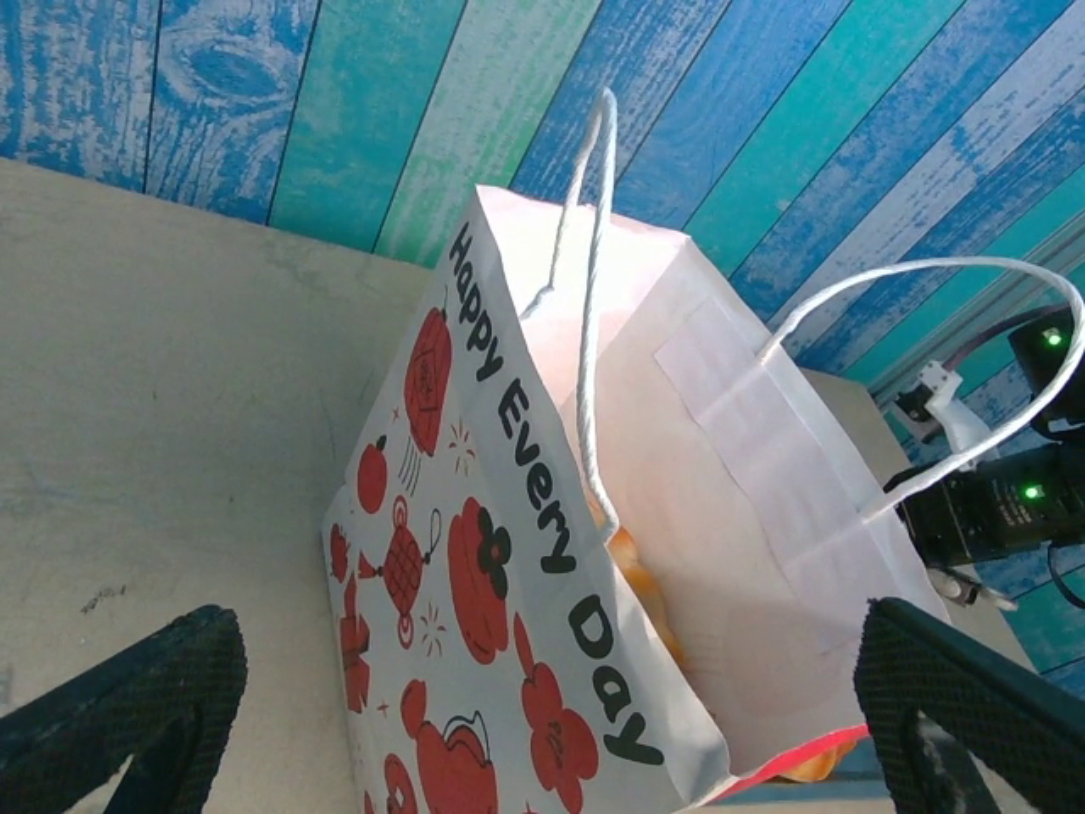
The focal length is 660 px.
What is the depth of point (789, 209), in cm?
68.7
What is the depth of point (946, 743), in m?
0.08
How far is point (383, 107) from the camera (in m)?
0.53
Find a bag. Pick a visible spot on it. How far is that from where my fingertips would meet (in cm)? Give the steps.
Where the fingertips would meet: pixel (549, 637), depth: about 9.5 cm
Bag: pixel (514, 682), depth: about 20.2 cm
Forward = object depth - fingertip depth = 20.2 - 9.5 = 10.7 cm
Right of the fingertips: about -1.0 cm
Down from the fingertips: about 5.1 cm
Distance = sqrt(forward^2 + right^2 + down^2) = sqrt(10.7^2 + (-1.0)^2 + 5.1^2) = 11.9 cm
